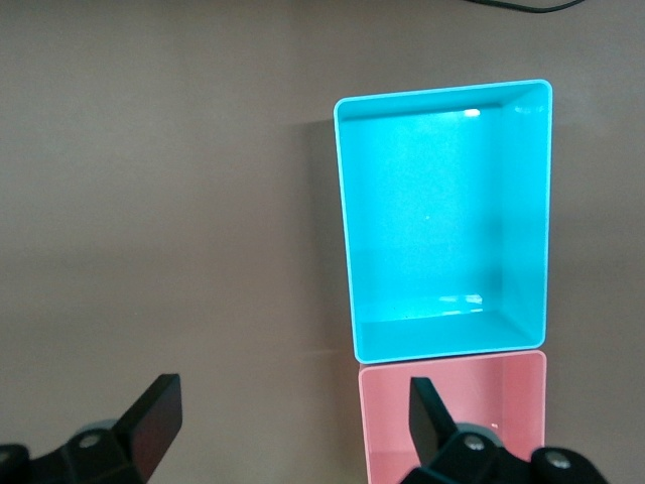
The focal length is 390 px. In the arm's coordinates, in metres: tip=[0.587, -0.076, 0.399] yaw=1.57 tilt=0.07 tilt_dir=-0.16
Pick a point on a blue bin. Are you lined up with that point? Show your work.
Blue bin: at (444, 168)
Where the gripper would land: (317, 233)
Offset right in the picture ≈ 0.176 m
Offset up in the picture ≈ 0.089 m
Picture right, in the arm's axes = (cos(yaw), sin(yaw)) = (cos(1.57), sin(1.57)) = (0.001, 1.000)
Picture up, in the arm's axes = (-sin(yaw), cos(yaw)) = (-1.000, 0.001)
Move = offset right × picture right + offset up × picture up = 0.176 × (0.001, 1.000) + 0.089 × (-1.000, 0.001) = (-0.089, 0.176) m
Target = tip + move = (0.587, -0.076) + (-0.089, 0.176) = (0.498, 0.100) m
Length of the move = √((-0.089)² + 0.176²) = 0.197 m
Lined up (within 0.02 m)? 0.197 ≥ 0.02, so no
